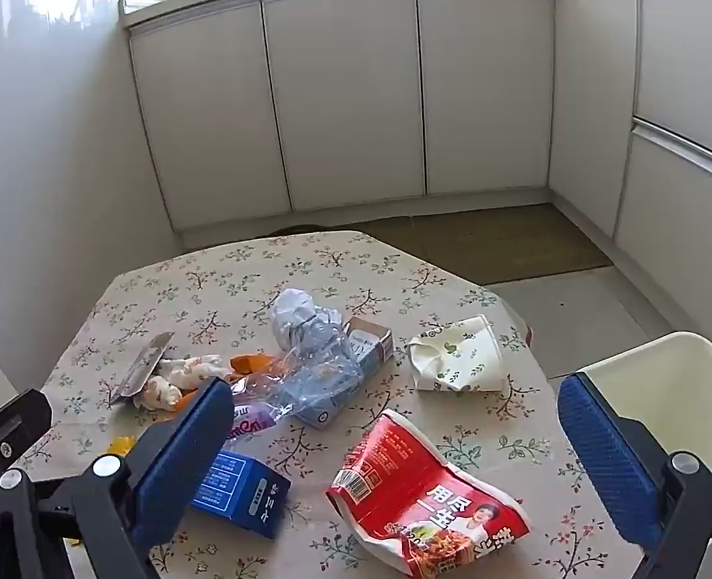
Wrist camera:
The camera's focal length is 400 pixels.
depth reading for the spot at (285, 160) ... 1.086 m
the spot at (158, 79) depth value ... 0.913 m
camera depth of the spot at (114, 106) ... 0.829 m
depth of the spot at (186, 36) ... 0.855 m
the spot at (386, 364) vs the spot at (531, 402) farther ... the spot at (386, 364)
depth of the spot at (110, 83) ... 0.793 m
